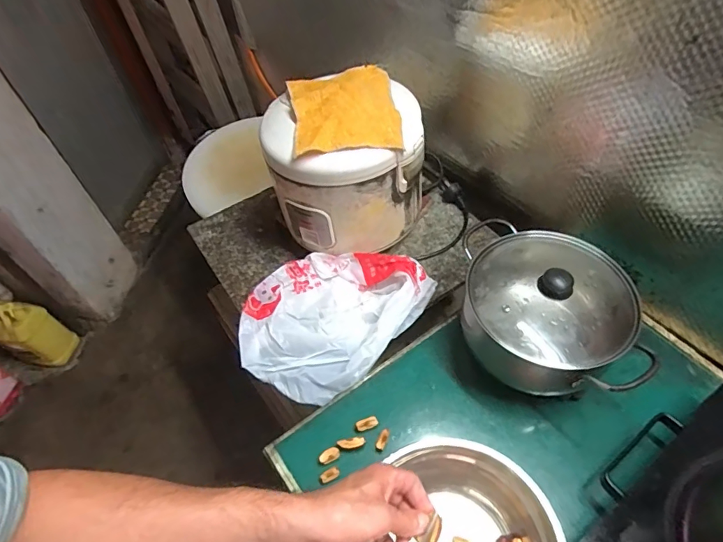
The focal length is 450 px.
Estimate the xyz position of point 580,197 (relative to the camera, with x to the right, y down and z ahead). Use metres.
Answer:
(0.357, -0.118, 0.725)

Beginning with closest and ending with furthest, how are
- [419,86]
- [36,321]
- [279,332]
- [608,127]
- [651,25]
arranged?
[651,25] < [608,127] < [279,332] < [419,86] < [36,321]

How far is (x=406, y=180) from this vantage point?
733mm

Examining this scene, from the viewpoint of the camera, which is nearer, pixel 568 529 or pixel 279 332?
pixel 568 529

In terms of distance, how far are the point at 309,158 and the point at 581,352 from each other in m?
0.448

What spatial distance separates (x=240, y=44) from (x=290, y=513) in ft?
4.979

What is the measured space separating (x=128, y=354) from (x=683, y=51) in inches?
73.98

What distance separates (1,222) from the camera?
54.19 inches

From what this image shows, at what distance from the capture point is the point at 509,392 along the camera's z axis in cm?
66.1

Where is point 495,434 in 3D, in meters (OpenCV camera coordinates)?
(0.186, 0.226, 0.608)

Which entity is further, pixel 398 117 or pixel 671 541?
pixel 398 117

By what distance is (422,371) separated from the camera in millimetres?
669

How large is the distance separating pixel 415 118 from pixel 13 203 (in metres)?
1.226

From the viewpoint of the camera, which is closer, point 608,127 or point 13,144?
point 608,127

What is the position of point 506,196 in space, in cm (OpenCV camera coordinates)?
(28.2, -14.4, 87.1)

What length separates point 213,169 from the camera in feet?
3.984

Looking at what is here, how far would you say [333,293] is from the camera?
76.8 cm

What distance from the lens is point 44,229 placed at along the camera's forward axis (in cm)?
145.2

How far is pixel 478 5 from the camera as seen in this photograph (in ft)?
2.374

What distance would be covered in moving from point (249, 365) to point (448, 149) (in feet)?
1.988

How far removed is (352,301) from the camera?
2.480 ft

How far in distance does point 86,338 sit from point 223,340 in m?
0.548

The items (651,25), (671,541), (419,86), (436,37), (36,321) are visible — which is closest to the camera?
(671,541)
